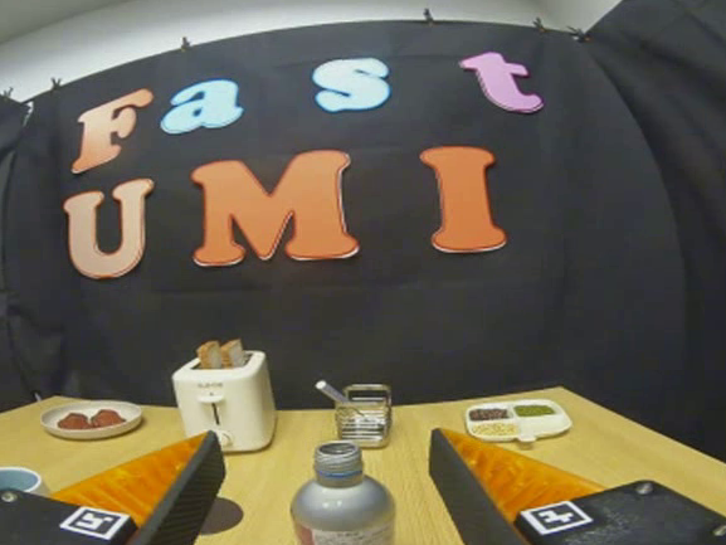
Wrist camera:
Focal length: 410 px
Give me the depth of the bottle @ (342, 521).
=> The bottle @ (342, 521) sits 0.227 m from the camera.
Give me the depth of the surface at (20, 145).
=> The surface at (20, 145) sits 0.893 m from the camera.
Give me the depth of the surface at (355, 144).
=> The surface at (355, 144) sits 0.969 m from the camera.
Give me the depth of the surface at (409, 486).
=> The surface at (409, 486) sits 0.469 m from the camera.
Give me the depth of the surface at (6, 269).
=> The surface at (6, 269) sits 0.814 m from the camera.
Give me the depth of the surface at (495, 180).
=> The surface at (495, 180) sits 0.965 m from the camera.
